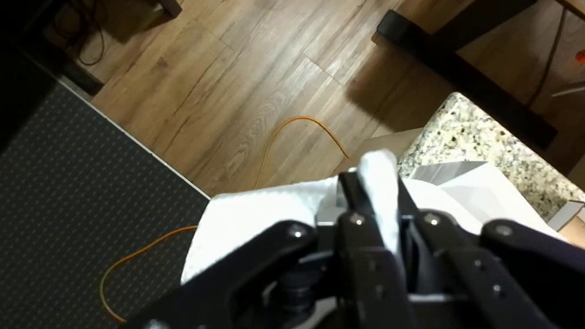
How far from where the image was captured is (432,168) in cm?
58.1

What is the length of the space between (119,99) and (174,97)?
0.638 feet

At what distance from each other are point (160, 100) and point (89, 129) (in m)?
0.256

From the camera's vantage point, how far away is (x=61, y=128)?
1.482 m

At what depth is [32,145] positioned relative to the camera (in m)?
1.479

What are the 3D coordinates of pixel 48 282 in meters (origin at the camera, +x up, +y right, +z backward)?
(-0.399, -0.826, -1.475)

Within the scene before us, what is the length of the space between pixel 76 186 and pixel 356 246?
156.7 centimetres

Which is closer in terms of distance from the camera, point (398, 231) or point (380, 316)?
point (380, 316)

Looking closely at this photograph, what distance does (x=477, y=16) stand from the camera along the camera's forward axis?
100.6 cm

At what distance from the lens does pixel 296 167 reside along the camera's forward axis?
1.502m

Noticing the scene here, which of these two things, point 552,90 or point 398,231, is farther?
point 552,90

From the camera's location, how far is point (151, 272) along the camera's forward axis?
4.879ft

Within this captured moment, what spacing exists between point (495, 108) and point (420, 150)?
0.986 m

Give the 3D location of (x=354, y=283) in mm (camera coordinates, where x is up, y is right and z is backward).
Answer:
(-25, 13, -92)

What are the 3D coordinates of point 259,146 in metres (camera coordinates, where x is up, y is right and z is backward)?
(0.063, -0.113, -1.503)

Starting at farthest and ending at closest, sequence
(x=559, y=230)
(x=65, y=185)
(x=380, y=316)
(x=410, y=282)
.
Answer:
(x=65, y=185) > (x=559, y=230) > (x=410, y=282) > (x=380, y=316)

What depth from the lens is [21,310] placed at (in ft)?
4.823

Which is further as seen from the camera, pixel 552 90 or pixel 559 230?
pixel 552 90

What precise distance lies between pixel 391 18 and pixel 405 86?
0.756ft

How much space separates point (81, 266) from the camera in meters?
1.480

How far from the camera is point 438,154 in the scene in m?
0.597

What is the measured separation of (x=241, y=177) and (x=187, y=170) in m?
0.190

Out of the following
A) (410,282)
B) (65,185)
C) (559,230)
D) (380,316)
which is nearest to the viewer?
(380,316)
